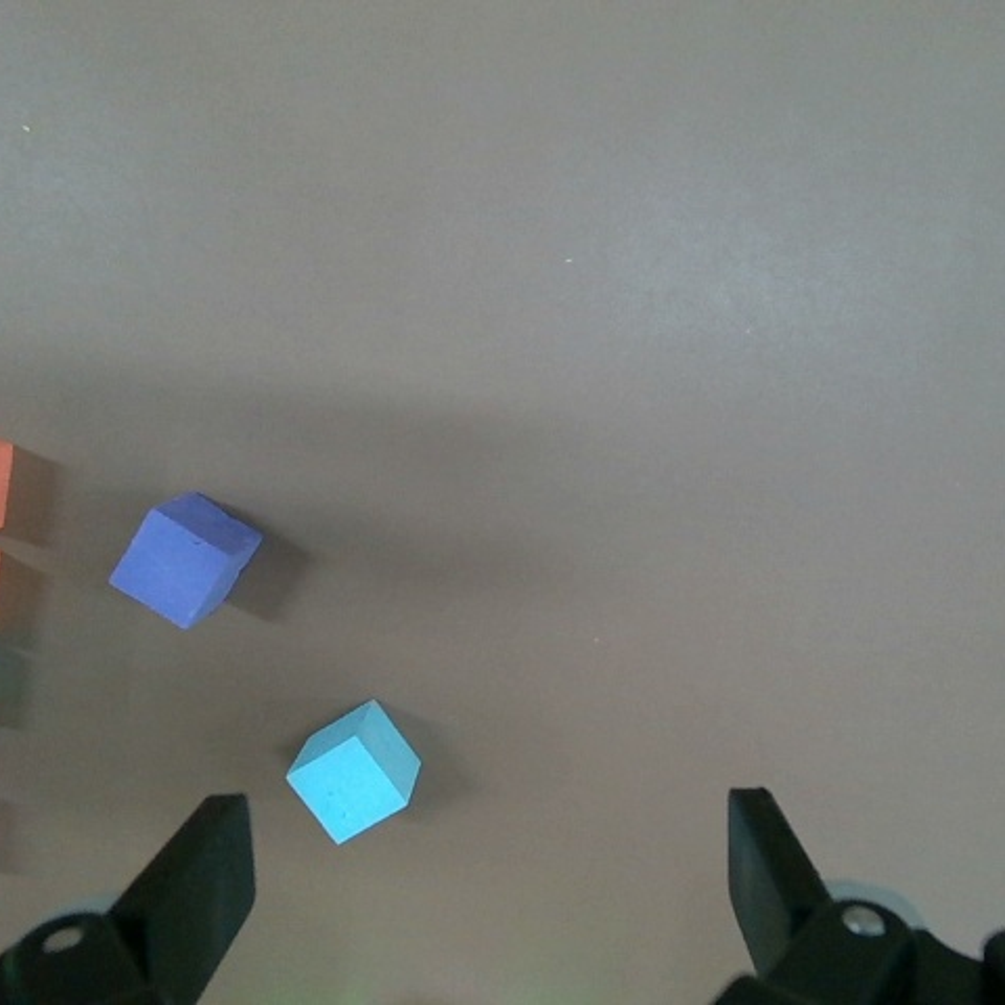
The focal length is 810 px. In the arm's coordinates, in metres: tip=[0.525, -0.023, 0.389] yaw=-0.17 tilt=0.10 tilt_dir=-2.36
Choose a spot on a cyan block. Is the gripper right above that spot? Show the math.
Cyan block: at (356, 769)
Going straight down, the gripper lands at: (558, 478)
Error right in the picture ≈ -0.133 m
Error up in the picture ≈ -0.186 m
Picture right, in the arm's axes = (cos(yaw), sin(yaw)) = (cos(-0.17), sin(-0.17)) = (0.986, -0.169)
Picture up, in the arm's axes = (-sin(yaw), cos(yaw)) = (0.169, 0.986)
Move = error right × picture right + error up × picture up = -0.133 × (0.986, -0.169) + (-0.186) × (0.169, 0.986) = (-0.163, -0.161) m
New position = tip + move = (0.525, -0.023) + (-0.163, -0.161) = (0.362, -0.184) m
Length of the move = √((-0.163)² + (-0.161)²) = 0.229 m
Lined up (within 0.02 m)? 0.229 ≥ 0.02, so no
